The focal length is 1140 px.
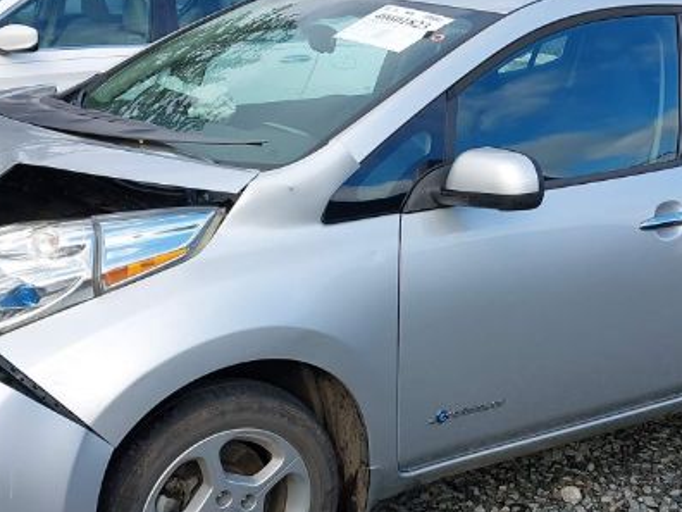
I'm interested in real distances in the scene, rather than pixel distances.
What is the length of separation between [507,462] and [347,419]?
3.58 ft

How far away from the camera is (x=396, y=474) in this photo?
3.07 meters

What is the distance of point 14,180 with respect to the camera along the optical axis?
2.99 meters

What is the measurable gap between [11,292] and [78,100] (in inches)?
53.6

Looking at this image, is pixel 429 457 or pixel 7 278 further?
pixel 429 457

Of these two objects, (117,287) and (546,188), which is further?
(546,188)

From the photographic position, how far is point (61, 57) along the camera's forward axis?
6319 millimetres

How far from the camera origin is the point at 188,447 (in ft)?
8.68

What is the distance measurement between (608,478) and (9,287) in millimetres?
2176

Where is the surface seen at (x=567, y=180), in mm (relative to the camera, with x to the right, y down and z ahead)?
(648, -216, 3254)

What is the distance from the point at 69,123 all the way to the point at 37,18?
3292 mm

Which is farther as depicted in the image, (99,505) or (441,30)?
(441,30)

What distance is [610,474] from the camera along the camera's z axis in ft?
12.6

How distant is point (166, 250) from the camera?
8.74ft

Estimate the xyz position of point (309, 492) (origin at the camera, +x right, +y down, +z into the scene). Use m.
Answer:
(-0.08, 0.61, 2.91)

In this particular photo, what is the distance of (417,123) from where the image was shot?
300 centimetres

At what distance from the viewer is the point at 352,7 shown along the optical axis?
363cm

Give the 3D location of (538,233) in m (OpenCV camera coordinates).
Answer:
(0.54, -0.06, 3.13)

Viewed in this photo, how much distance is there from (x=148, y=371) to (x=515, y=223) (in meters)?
1.13

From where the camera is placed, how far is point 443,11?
338cm

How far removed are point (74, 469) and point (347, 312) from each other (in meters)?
0.77
